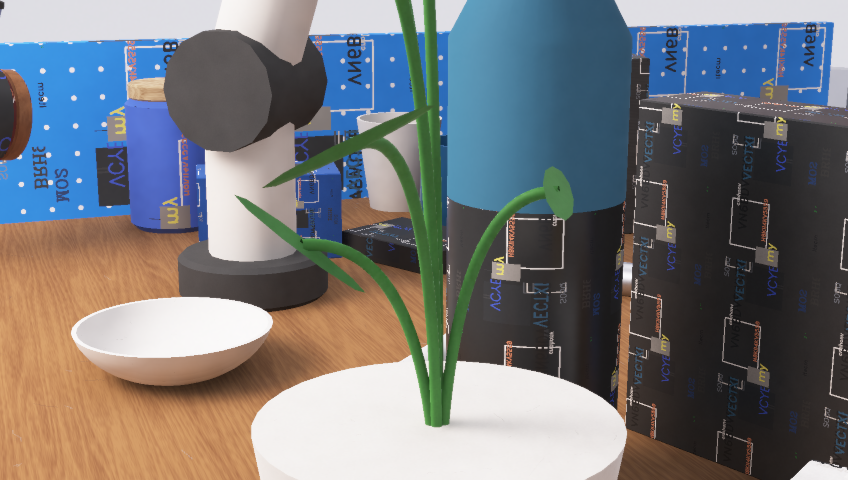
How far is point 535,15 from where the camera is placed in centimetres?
56.3

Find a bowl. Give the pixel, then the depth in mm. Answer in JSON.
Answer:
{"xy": [172, 337], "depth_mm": 865}

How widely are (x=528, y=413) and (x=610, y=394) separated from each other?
186mm

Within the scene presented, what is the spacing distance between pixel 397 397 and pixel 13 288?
0.642m

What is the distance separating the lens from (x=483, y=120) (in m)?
0.578

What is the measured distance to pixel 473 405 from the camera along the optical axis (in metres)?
0.450

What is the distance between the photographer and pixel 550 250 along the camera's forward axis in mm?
582

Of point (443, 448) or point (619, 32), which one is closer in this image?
point (443, 448)

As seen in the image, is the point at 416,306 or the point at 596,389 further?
the point at 416,306

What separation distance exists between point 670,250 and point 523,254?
13.5cm

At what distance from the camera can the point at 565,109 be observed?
56.7 centimetres

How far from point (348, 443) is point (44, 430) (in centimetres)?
36.8

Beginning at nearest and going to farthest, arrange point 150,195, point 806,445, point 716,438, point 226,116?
point 806,445 → point 716,438 → point 226,116 → point 150,195

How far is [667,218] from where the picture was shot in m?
0.683

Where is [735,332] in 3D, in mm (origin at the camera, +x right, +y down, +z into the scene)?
(164, 49, 660)

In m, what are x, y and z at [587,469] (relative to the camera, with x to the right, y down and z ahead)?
(0.052, 0.073, 0.397)

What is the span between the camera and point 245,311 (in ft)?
2.826

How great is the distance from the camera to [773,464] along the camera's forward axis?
2.148 ft
